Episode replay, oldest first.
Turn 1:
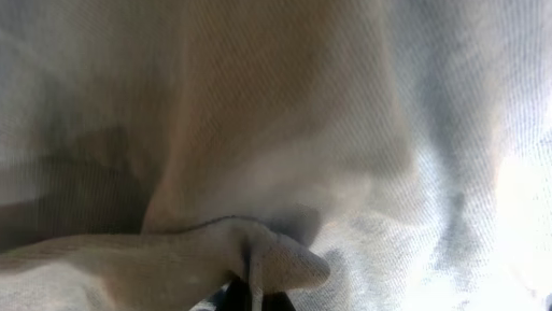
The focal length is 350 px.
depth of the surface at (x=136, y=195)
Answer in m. About 0.088 m
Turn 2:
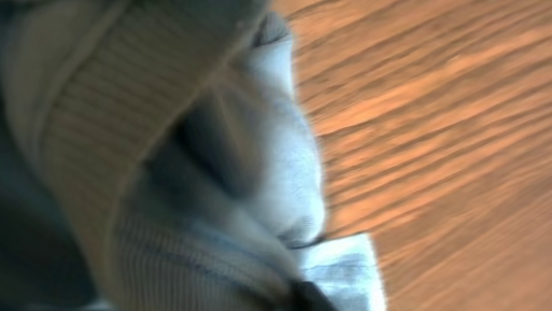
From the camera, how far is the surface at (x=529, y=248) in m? About 0.182 m
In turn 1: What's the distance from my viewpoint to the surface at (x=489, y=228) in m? About 0.091 m
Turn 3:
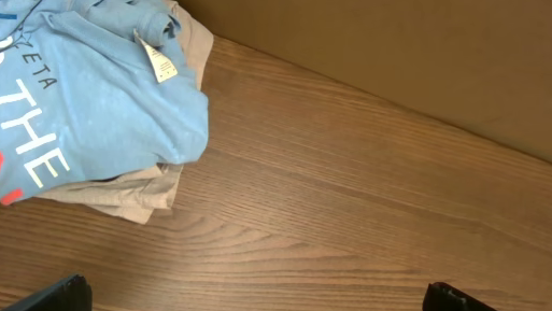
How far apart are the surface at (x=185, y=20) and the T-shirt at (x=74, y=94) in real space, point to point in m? About 0.176 m
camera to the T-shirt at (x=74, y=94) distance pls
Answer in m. About 0.311 m
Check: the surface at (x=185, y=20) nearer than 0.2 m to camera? Nope
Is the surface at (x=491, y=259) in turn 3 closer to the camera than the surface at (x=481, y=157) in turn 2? Nope
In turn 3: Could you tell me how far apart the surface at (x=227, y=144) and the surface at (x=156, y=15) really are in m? About 0.198 m
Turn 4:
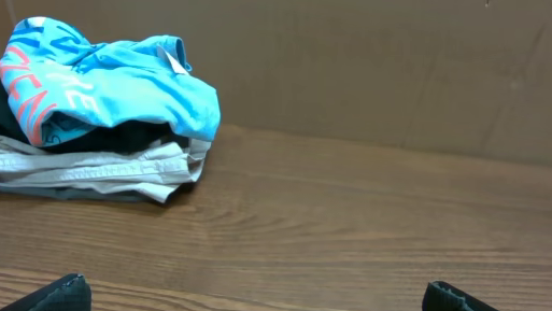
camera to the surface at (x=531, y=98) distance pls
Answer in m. About 0.601 m
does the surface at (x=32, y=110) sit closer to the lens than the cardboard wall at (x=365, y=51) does Yep
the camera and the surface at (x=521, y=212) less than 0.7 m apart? Yep
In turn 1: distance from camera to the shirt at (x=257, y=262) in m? About 0.085 m
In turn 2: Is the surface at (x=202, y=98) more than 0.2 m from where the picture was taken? Nope
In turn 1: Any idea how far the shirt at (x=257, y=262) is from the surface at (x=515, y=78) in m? About 0.067 m
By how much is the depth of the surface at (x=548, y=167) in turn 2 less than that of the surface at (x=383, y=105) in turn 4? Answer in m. 0.450 m
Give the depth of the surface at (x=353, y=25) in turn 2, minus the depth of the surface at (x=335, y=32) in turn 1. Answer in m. 0.027 m
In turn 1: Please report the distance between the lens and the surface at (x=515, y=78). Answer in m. About 0.071 m
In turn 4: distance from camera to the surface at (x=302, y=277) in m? About 0.330 m
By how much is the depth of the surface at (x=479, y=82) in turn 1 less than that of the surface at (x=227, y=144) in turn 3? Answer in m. 0.402 m
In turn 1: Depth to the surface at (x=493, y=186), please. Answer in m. About 0.084 m
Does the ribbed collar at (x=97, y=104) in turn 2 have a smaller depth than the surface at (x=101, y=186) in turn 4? Yep
